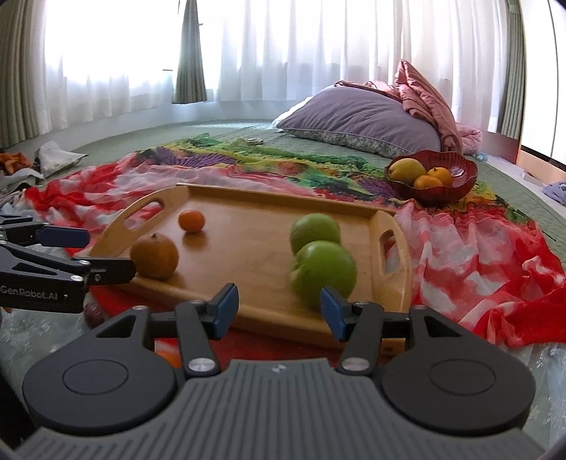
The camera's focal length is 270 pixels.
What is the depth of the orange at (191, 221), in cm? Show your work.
Real size ≈ 2.9 cm
Edge pixels: (191, 210), (191, 232)
Size in the image = 232 − 210 = 22 px
Distance = focal length × real size ÷ size in the image = 270 × 2.9 ÷ 22 = 35.6 cm
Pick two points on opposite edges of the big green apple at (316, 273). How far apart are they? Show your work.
Real size ≈ 5.7 cm
Edge pixels: (291, 282), (354, 261)
Size in the image = √((354 − 291)² + (282 − 261)²) = 66 px
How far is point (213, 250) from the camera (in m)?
0.31
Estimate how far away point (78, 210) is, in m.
0.38
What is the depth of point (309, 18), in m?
1.30
